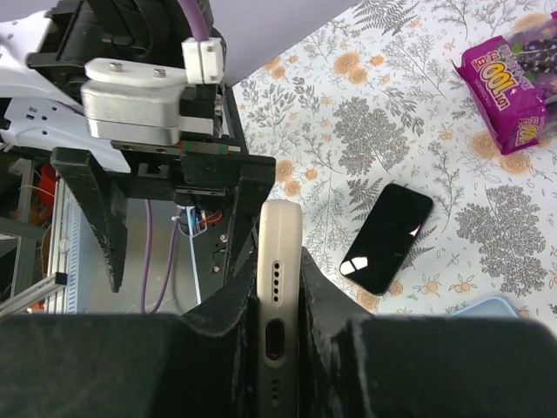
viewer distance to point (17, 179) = 246.7 centimeters
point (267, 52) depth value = 74.5 centimeters
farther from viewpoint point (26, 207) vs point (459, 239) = point (26, 207)
